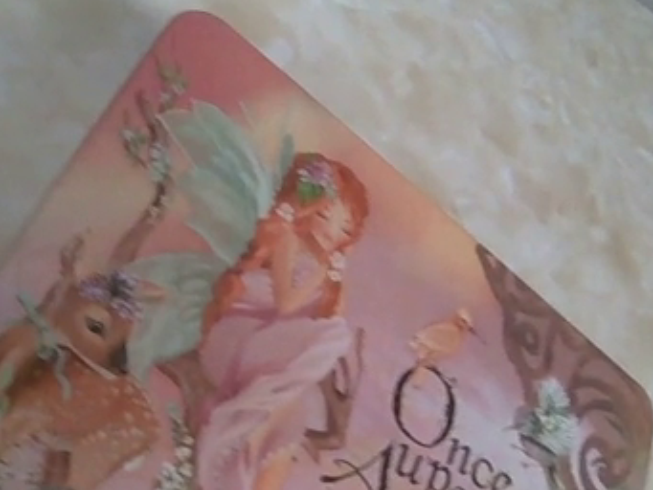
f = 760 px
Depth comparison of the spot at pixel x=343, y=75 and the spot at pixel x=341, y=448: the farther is the spot at pixel x=343, y=75.
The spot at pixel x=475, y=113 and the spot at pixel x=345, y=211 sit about 22.3 cm from each other.
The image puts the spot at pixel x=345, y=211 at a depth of 25.1 cm.
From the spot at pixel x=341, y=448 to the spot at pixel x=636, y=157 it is 39.4 cm.
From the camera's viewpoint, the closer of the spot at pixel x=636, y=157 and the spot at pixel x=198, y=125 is the spot at pixel x=198, y=125.
